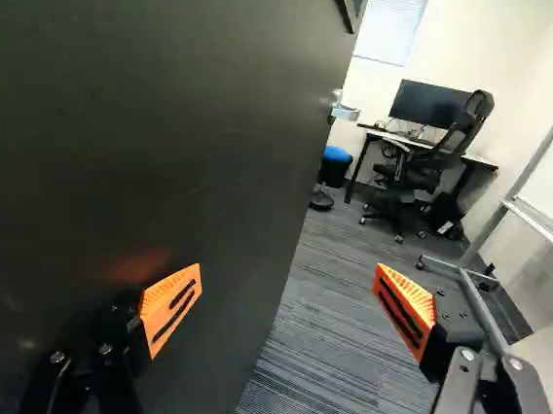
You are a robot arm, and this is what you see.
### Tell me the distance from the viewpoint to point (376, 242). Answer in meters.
2.03 meters

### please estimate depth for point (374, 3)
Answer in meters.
2.38 meters

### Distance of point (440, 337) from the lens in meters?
0.10 meters

